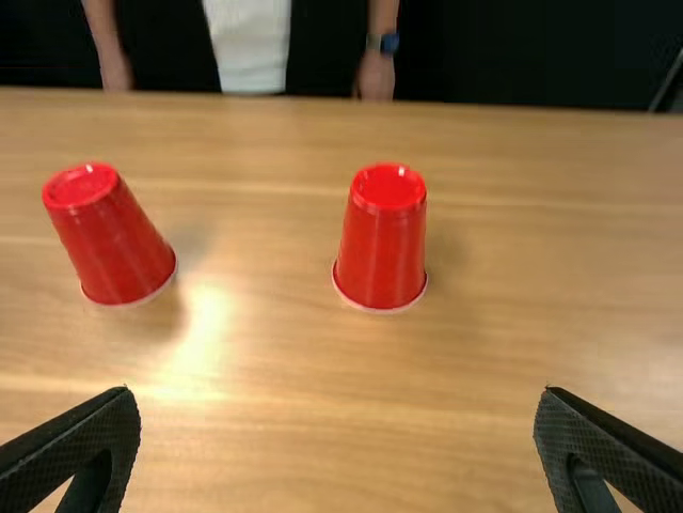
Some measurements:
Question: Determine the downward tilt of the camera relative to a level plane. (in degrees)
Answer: 48

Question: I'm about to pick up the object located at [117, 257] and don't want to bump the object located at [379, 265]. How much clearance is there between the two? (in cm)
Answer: 16.4

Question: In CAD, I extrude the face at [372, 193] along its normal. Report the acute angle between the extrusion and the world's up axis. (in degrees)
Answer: 0

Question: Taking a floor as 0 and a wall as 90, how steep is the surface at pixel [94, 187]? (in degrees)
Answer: 7

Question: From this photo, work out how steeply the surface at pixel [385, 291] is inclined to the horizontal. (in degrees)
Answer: 80

